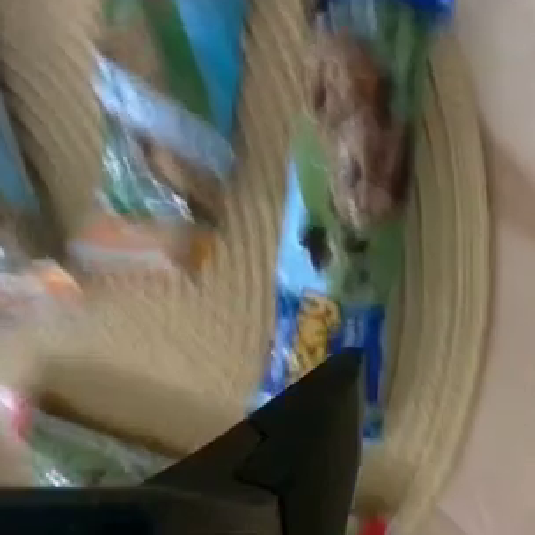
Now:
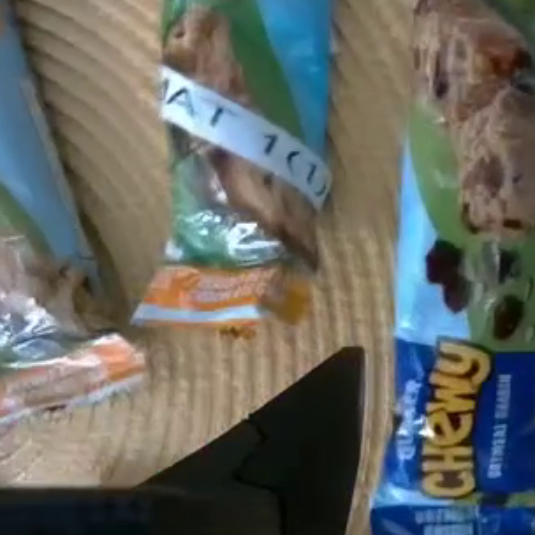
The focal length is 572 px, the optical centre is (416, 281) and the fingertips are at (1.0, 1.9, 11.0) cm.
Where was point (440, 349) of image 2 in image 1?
[304, 296]
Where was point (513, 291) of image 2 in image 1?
[361, 260]
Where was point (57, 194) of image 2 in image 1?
[3, 141]
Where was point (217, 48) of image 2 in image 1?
[144, 44]
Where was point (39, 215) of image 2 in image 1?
out of view
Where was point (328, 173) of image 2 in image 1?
[232, 152]
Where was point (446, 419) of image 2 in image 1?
[306, 349]
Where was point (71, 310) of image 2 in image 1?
[14, 239]
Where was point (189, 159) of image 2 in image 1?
[117, 132]
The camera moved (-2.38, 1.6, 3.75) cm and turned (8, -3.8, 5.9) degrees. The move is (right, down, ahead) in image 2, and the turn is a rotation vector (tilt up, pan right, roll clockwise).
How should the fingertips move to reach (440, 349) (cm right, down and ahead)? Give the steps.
Same point in image 1: (304, 296)
Lens distortion: small
Without the rotation = (304, 296) rotated by (-8, 3.8, -5.9) degrees = (348, 386)
Parallax in x = 348 - 440 = -92 px
Pixels from centre = 348 - 416 = -68 px
Depth = (focal length · move right - pixels from centre · move ahead) / parallax = (572 · (-2.38) - (-68) · 3.75) / (-92) = (-1361.36 - (-255)) / (-92) = -1106.36 / (-92) = 12.0 cm
Right of the camera = (x - centre x) · depth / focal length = (440 - 416) · 12.0 / 572 = 0.5 cm
Down from the camera = (y - centre y) · depth / focal length = (349 - 281) · 12.0 / 572 = 1.4 cm
Offset = (right, down, depth) - fingertips = (0.5, 1.4, 12.0) - (1.0, 1.9, 11.0) = (-0.5, -0.5, 1.0) cm
Would the fingertips close on that exact spot? maybe
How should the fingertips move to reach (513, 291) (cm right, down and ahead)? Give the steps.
Same point in image 1: (361, 260)
Lens distortion: small
Without the rotation = (361, 260) rotated by (-8, 3.8, -5.9) degrees = (401, 344)
Parallax in x = 401 - 513 = -112 px
Pixels from centre = 401 - 416 = -15 px
Depth = (focal length · move right - pixels from centre · move ahead) / parallax = (572 · (-2.38) - (-15) · 3.75) / (-112) = (-1361.36 - (-56.25)) / (-112) = -1305.11 / (-112) = 11.7 cm
Right of the camera = (x - centre x) · depth / focal length = (513 - 416) · 11.7 / 572 = 2.0 cm
Down from the camera = (y - centre y) · depth / focal length = (291 - 281) · 11.7 / 572 = 0.2 cm
Offset = (right, down, depth) - fingertips = (2.0, 0.2, 11.7) - (1.0, 1.9, 11.0) = (1.0, -1.7, 0.7) cm
Would the fingertips close on that exact spot? maybe
